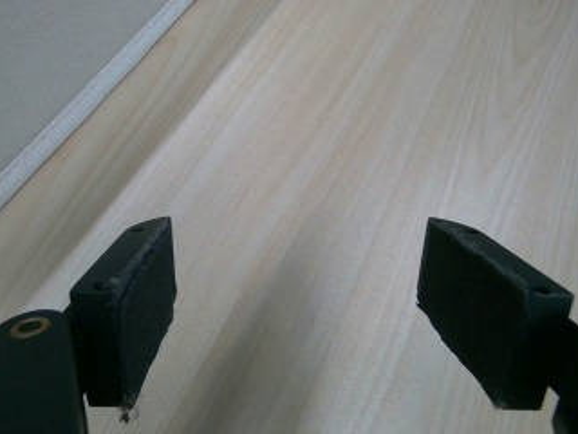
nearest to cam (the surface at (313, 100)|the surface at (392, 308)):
The surface at (392, 308)
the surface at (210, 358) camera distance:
14 centimeters
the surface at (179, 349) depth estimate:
14 centimeters
